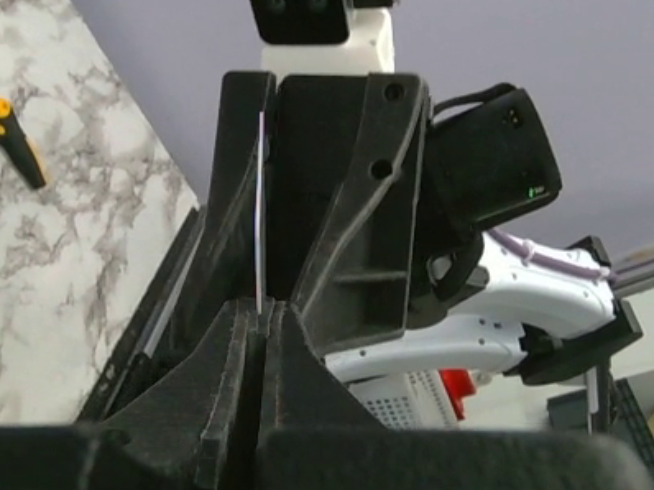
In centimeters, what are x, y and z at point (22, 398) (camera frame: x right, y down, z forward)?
(-20.9, 10.5, 43.0)

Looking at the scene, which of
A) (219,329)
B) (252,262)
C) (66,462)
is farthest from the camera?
(252,262)

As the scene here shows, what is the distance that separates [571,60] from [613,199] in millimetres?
188

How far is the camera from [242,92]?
0.255 m

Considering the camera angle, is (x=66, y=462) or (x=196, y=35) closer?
(x=66, y=462)

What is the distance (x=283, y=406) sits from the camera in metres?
0.084

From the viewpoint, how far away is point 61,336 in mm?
487

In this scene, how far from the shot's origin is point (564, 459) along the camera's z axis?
0.110ft

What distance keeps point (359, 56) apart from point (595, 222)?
2.052ft

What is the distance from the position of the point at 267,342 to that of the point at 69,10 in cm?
66.4

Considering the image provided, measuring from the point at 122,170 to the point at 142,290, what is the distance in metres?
0.130

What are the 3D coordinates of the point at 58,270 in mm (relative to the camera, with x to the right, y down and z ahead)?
(-218, 21, 510)

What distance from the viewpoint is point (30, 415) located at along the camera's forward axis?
433 millimetres

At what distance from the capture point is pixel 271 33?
0.277 metres

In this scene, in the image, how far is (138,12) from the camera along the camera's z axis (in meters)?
0.699

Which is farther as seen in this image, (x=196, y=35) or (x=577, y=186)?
(x=577, y=186)

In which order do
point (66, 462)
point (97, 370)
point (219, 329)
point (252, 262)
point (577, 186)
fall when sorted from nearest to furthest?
point (66, 462) → point (219, 329) → point (252, 262) → point (97, 370) → point (577, 186)

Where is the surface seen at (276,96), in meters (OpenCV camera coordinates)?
(-0.021, -0.061, 0.261)

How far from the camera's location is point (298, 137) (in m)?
0.259

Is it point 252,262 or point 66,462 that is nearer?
point 66,462

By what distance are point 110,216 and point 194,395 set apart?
549 mm

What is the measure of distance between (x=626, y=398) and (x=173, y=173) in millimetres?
2561

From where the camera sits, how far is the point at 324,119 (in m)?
0.257
